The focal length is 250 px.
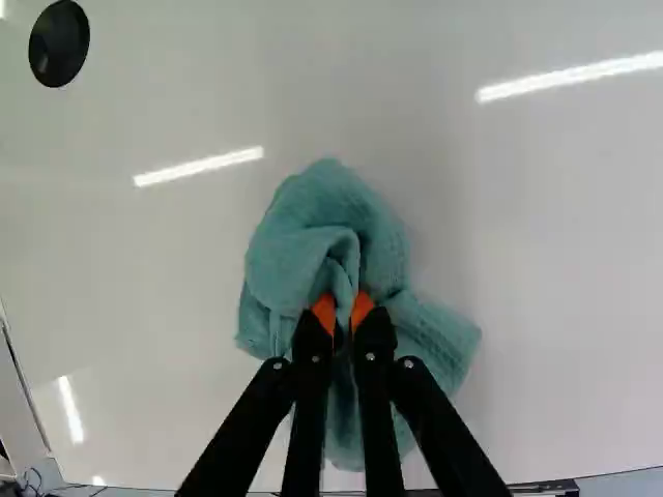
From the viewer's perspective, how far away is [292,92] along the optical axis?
20.4cm

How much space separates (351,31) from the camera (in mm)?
191

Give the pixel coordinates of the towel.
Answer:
(322, 223)

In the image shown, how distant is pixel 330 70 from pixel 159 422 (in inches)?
15.26

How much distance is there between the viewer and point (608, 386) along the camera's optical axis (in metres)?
0.187

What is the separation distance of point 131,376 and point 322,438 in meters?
0.286

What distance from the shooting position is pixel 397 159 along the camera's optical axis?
0.644ft

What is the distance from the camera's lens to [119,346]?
26.1 cm

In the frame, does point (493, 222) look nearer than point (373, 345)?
No

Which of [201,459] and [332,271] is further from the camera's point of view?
[332,271]

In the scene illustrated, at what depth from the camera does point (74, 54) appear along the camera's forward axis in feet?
0.767

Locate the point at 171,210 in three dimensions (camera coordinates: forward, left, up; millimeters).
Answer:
(234, 161, 44)

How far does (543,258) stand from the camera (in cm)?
18.6

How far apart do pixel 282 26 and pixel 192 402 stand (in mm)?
360

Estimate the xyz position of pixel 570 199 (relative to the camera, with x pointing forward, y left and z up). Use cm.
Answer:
(17.9, -17.0, 4.3)

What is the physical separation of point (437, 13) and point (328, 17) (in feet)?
0.272

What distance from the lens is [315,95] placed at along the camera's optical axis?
0.201 m

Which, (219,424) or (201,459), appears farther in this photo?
(219,424)
